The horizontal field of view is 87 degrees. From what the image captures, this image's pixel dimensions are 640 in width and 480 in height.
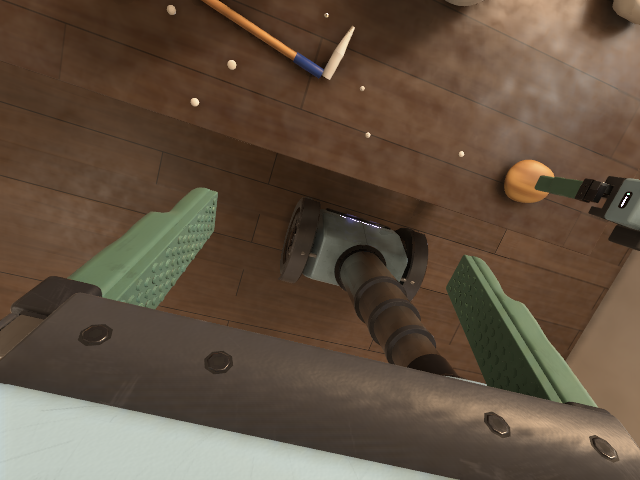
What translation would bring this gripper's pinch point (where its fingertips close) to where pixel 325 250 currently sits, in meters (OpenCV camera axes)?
(0.012, 0.037, 1.060)

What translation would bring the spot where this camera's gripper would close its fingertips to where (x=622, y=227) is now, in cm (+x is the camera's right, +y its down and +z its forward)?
(34.6, -1.6, 24.2)

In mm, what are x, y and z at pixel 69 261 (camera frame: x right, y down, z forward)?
(-1091, 94, 1468)

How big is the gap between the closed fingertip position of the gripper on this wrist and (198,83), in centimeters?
64.4

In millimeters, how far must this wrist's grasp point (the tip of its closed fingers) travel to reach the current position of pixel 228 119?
622

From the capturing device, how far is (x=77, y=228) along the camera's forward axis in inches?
56.31

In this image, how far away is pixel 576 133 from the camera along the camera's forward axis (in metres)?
0.798

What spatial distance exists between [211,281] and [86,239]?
21.60 inches

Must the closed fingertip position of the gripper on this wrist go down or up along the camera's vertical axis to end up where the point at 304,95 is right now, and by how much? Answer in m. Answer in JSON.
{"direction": "up", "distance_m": 0.298}

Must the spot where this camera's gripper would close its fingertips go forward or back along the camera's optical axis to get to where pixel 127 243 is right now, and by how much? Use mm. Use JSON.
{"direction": "back", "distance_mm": 54}

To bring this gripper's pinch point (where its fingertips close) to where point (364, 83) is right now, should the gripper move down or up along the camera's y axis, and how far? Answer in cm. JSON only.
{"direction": "up", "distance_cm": 32.7}

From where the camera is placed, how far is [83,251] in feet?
4.799

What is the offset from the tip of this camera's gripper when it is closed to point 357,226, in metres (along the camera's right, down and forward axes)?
(0.141, -0.054, 1.184)

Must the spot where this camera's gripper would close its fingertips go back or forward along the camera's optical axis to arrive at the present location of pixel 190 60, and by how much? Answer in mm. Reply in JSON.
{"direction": "forward", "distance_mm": 496}

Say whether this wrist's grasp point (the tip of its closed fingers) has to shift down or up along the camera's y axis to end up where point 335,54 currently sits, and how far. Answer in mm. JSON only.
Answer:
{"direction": "up", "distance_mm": 358}

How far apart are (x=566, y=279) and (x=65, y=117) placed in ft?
8.185

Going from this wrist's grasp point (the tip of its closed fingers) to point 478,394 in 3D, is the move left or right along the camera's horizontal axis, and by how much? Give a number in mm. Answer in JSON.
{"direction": "right", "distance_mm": 23}

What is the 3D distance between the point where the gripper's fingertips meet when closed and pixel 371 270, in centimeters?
91.5

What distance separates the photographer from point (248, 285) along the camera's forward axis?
5.290 feet

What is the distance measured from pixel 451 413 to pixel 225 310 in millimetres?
1678
